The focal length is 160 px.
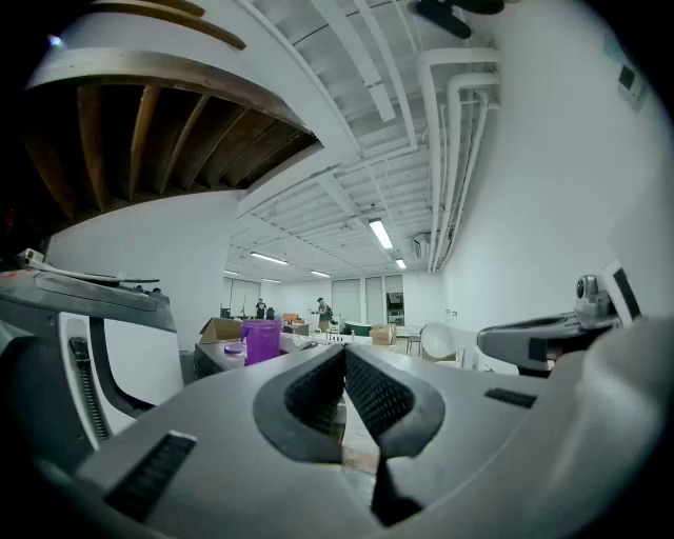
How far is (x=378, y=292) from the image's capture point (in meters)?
5.584

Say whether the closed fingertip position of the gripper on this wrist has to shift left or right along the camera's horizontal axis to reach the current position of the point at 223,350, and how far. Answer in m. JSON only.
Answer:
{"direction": "left", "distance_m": 0.564}

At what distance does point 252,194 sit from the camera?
1709mm

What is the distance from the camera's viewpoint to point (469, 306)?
2.237 metres

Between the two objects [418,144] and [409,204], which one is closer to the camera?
[418,144]

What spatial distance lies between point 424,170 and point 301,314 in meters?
5.524

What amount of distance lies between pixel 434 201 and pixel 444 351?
1979 mm

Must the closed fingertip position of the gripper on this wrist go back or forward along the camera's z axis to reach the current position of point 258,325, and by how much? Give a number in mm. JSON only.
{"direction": "forward", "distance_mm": 410}

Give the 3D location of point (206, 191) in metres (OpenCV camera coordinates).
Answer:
(-1.418, -0.812, 1.294)

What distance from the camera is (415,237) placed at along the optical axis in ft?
11.041

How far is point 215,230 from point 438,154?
235.7 cm

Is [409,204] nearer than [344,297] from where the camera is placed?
Yes

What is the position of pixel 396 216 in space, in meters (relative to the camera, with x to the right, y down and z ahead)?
(0.995, -0.917, 2.685)

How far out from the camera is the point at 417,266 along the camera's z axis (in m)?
4.869

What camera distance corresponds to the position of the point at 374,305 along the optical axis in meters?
5.544

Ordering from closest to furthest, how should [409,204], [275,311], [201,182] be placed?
[201,182] → [409,204] → [275,311]

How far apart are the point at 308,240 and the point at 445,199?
2.906m

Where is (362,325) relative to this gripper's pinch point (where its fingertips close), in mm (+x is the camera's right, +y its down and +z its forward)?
(795, 2085, 5471)

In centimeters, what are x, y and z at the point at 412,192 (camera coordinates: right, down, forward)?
(102.3, -108.2, 204.2)

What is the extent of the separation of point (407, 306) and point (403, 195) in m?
3.919

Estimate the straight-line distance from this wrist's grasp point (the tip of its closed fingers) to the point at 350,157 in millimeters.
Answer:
1602

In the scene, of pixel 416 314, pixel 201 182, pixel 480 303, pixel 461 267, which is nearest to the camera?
pixel 201 182

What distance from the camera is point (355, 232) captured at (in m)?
3.289

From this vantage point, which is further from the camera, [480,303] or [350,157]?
[480,303]

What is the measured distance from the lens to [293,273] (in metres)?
5.437

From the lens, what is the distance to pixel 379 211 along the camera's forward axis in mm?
2239

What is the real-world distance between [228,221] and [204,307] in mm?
1055
